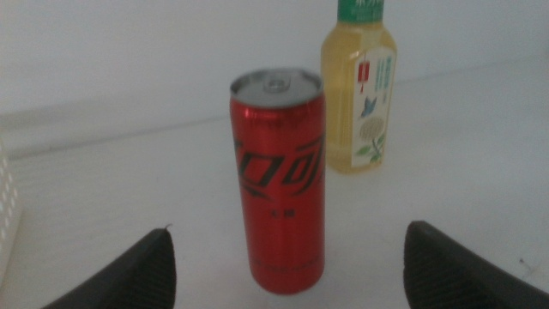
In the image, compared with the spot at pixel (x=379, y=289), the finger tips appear higher.
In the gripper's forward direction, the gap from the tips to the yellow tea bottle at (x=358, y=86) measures 24.7 centimetres.
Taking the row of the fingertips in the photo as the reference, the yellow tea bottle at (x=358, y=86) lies above it.
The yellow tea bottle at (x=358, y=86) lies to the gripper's right.
